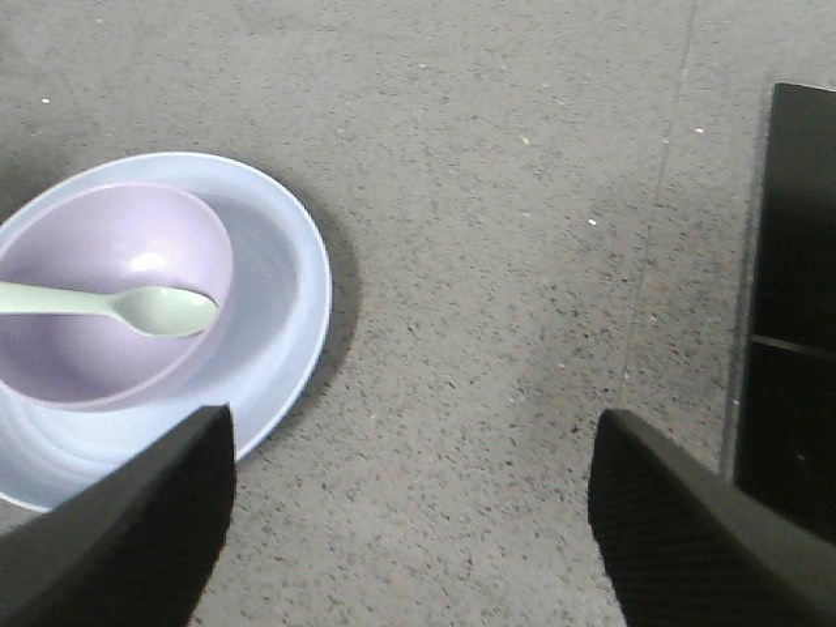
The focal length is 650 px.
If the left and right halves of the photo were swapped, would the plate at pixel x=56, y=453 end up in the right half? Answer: Yes.
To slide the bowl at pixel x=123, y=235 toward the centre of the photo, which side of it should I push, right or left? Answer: Left.
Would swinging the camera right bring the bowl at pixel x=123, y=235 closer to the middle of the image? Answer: No.
